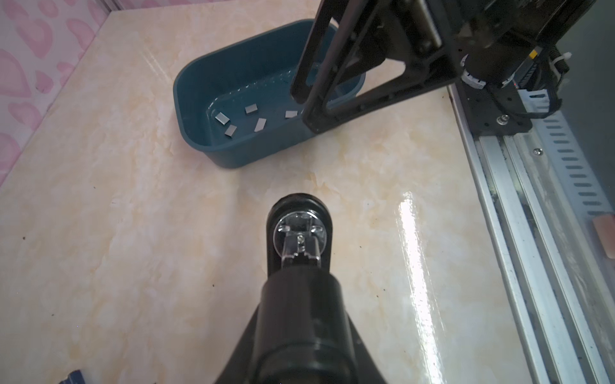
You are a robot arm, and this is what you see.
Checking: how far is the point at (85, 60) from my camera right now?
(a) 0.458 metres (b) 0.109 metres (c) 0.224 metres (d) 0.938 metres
(a)
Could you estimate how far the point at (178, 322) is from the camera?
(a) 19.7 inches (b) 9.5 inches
(b)
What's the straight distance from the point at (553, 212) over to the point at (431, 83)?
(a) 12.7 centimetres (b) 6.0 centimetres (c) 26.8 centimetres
(c)
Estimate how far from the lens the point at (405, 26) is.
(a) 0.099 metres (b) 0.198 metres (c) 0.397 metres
(a)
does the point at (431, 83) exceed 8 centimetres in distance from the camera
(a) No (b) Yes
(b)
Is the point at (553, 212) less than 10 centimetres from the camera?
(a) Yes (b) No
(b)
